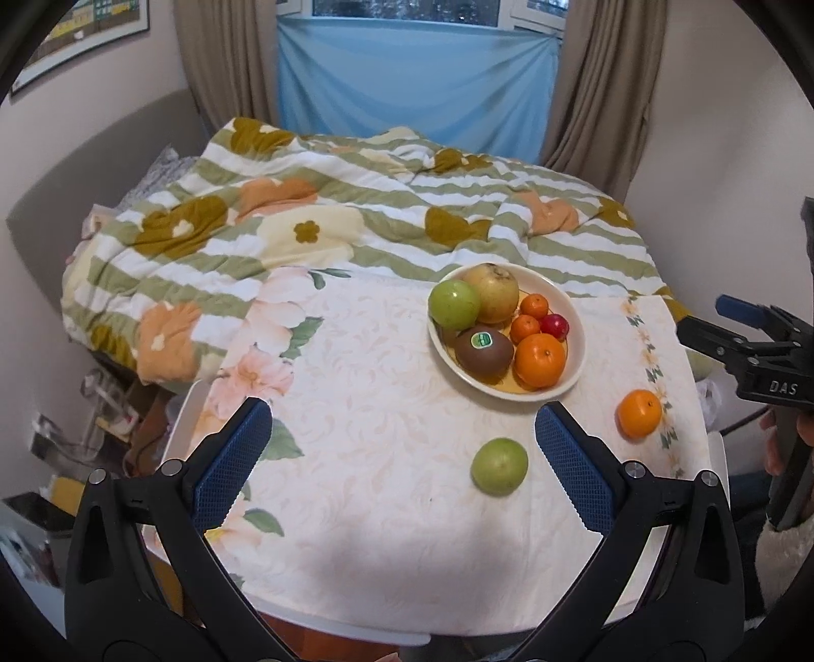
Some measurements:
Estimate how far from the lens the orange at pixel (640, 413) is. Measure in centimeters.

26.4 cm.

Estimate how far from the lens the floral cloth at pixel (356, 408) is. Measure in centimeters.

31.0 cm.

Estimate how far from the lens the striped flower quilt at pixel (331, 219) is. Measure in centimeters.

76.2 cm.

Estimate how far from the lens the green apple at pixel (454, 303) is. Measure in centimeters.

31.6 cm.

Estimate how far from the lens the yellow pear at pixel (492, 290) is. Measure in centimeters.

34.2 cm.

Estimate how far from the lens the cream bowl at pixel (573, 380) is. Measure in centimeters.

29.9 cm.

